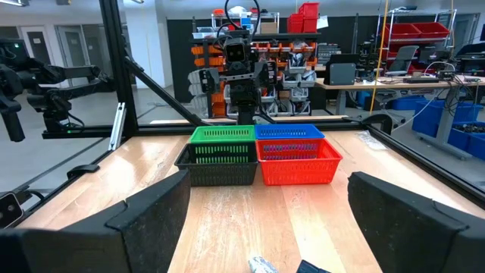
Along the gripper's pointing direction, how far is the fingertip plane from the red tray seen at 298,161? 29.2 centimeters
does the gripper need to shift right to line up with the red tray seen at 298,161 yes
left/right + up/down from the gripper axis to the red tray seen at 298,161 8.4 centimeters right, 13.3 centimeters down
